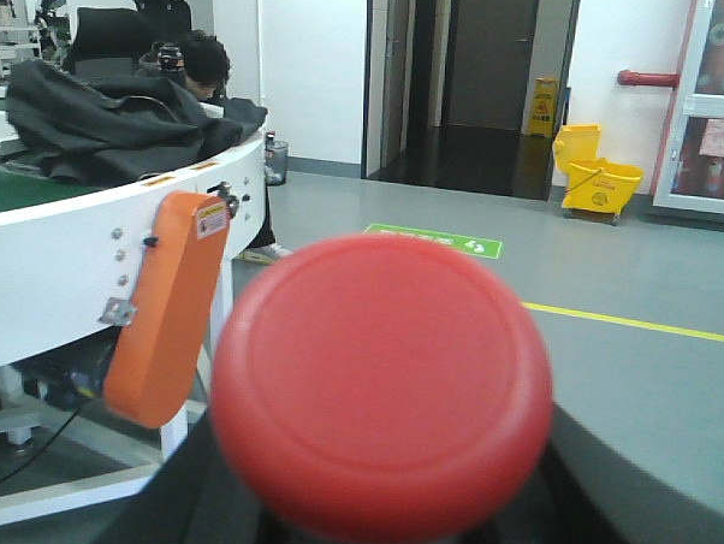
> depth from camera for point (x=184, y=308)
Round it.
approximately 112 cm
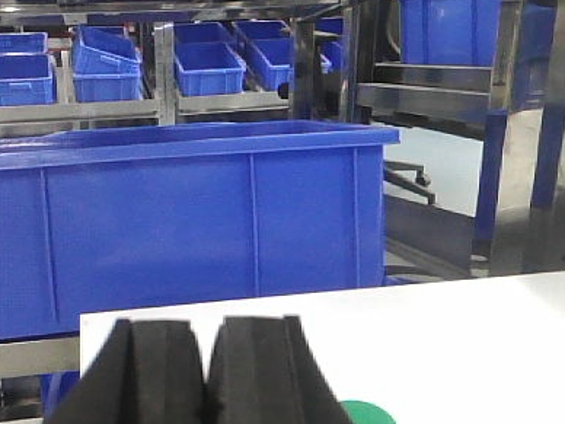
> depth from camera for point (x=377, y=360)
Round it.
approximately 52 cm
